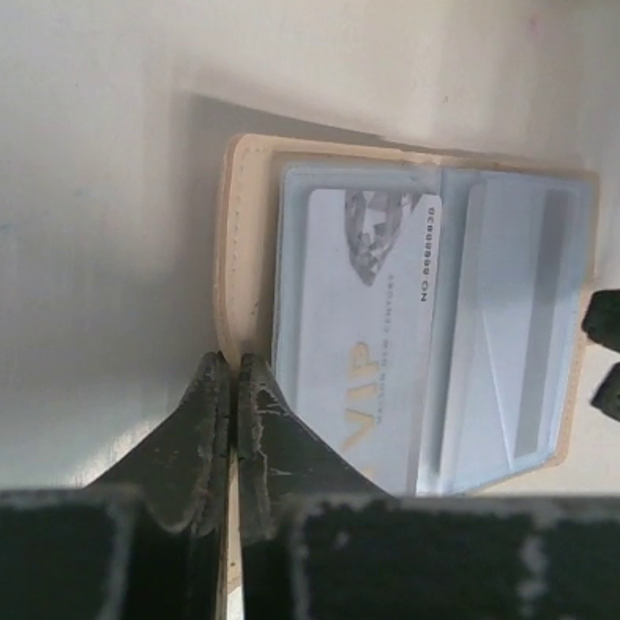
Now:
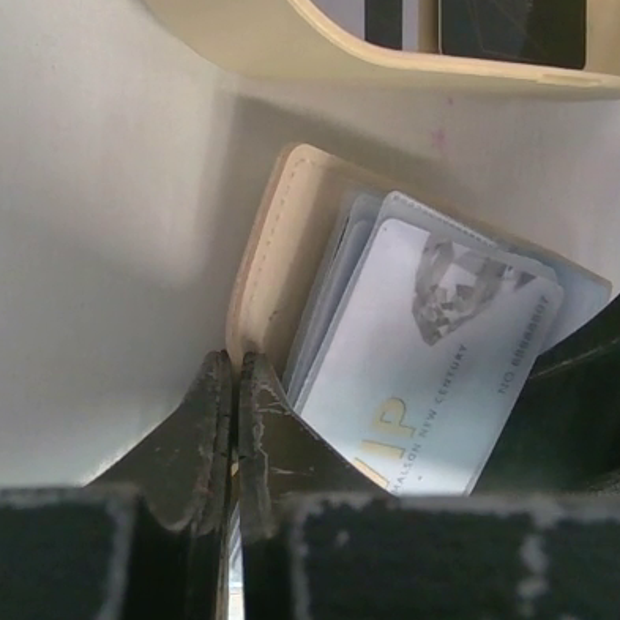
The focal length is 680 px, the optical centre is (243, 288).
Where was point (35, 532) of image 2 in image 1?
on the gripper
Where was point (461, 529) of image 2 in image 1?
on the gripper
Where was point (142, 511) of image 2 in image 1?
on the gripper
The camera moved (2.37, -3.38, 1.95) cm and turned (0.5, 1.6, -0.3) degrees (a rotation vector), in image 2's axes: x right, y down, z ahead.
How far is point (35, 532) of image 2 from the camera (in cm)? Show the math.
Same point in image 1: it moves with the camera, so can't triangulate
Depth by eye ≈ 3.3 cm
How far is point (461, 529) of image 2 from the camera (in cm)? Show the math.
Same point in image 1: it moves with the camera, so can't triangulate
Depth by eye ≈ 3.3 cm
